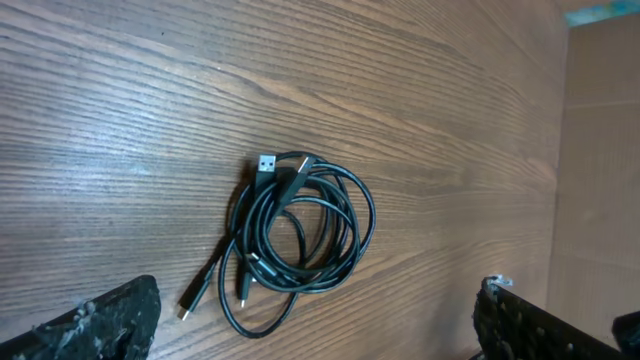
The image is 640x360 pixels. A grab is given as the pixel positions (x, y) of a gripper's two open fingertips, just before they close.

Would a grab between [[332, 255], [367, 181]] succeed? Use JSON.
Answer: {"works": false, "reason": "finger_hits_object"}

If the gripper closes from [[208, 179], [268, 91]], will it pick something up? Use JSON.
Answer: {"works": false, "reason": "misses"}

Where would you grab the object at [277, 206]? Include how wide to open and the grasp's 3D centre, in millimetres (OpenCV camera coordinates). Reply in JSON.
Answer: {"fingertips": [[272, 299], [292, 246]], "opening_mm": 46, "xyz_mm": [-32, 78, 275]}

